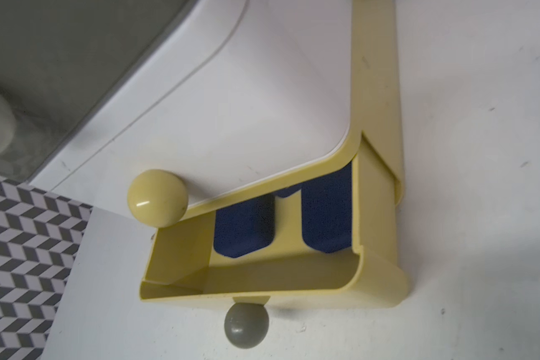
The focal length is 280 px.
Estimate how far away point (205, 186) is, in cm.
15.4
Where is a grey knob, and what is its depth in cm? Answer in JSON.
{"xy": [246, 324], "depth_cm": 17.5}
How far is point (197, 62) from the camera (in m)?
0.08
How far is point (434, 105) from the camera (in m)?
0.18
